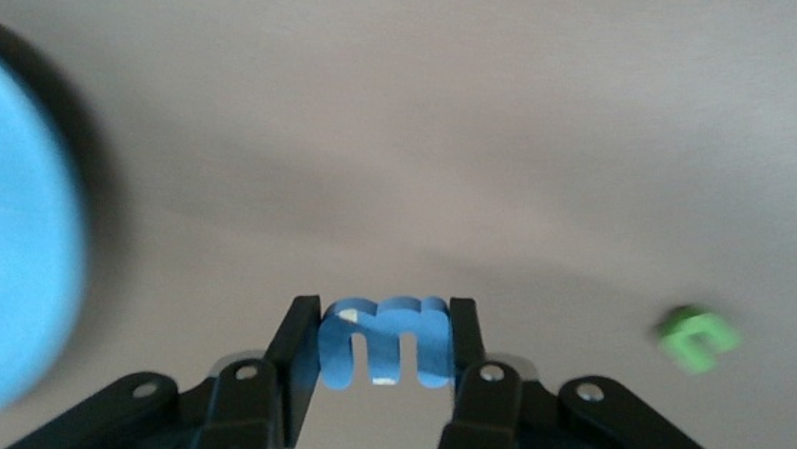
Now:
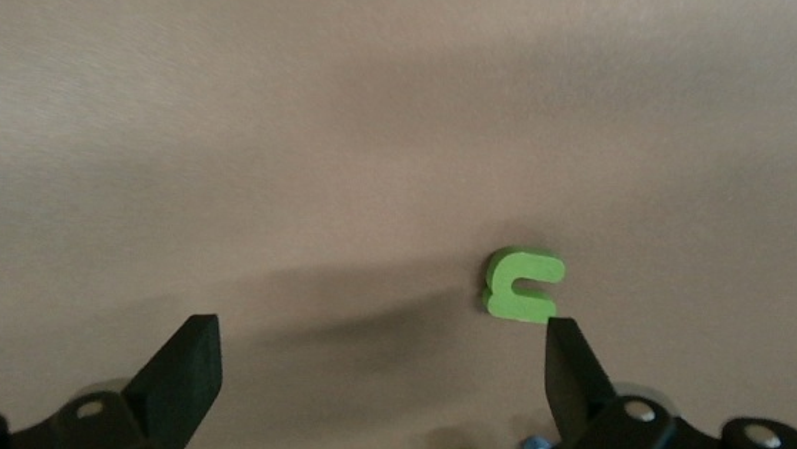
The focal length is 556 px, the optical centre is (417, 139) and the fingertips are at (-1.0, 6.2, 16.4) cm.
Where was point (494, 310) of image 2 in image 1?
[666, 345]
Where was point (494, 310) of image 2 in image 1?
[666, 345]
